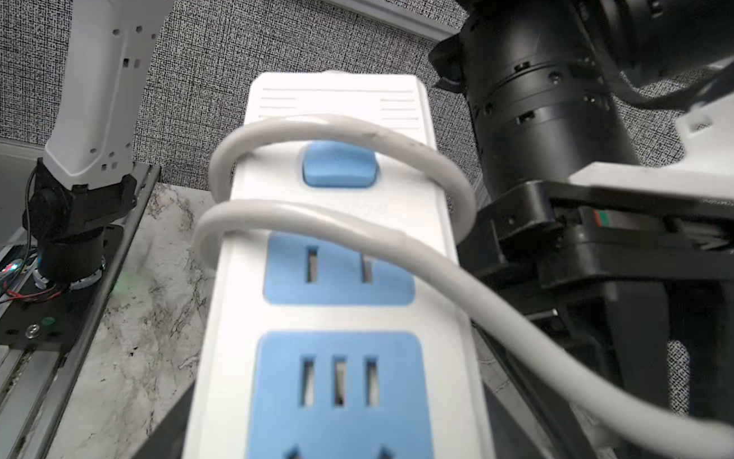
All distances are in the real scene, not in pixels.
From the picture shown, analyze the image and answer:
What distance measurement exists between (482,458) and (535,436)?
20.75 inches

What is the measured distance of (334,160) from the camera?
3.88 inches

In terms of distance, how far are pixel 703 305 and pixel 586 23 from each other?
110 mm

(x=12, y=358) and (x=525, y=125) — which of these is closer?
(x=525, y=125)

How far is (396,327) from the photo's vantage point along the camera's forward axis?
8.4cm

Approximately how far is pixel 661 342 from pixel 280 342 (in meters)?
0.11

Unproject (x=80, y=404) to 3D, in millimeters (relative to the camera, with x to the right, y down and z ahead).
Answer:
(-267, 150, 351)

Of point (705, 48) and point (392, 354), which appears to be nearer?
point (392, 354)

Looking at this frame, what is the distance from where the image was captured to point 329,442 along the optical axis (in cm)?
7.3

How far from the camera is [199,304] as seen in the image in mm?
496

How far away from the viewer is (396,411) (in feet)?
0.25

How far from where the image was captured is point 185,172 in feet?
2.48

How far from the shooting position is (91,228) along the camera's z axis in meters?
0.39

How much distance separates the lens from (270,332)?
0.08 metres

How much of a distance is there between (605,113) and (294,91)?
0.12 m

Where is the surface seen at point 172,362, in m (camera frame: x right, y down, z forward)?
(-0.215, 0.134, 0.418)

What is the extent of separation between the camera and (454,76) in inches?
7.79

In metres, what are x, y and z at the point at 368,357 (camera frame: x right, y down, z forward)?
(0.000, 0.024, 0.081)

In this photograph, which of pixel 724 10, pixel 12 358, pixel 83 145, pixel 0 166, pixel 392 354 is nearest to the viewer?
pixel 392 354

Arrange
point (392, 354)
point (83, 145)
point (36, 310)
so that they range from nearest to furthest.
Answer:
point (392, 354) < point (83, 145) < point (36, 310)

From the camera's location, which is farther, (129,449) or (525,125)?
(129,449)

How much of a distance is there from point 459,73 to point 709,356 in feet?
0.46

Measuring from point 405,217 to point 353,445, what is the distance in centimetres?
4.7
